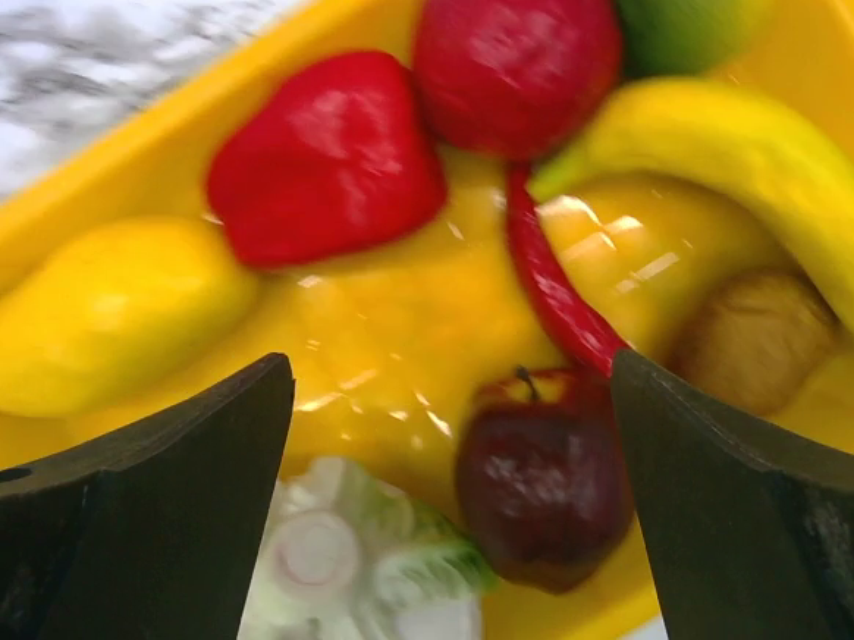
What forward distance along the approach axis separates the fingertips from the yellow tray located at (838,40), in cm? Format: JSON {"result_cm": 11.0}
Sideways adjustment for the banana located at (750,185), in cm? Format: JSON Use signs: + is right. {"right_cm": 9.9}
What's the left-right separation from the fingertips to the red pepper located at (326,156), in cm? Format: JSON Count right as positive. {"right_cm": -4.2}
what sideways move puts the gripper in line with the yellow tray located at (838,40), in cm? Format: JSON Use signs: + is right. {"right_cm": 13.3}
